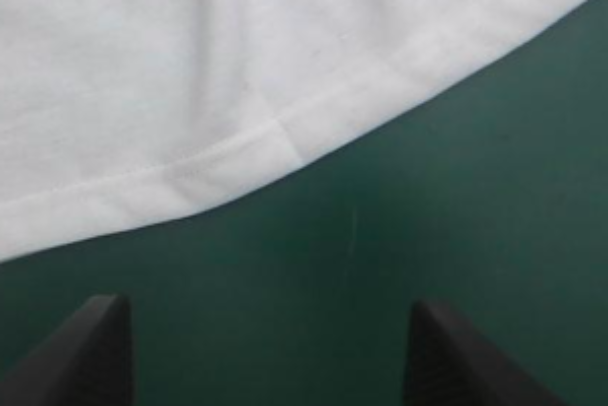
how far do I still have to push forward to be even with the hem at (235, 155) About 0.134 meters
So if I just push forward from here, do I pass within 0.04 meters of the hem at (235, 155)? Yep
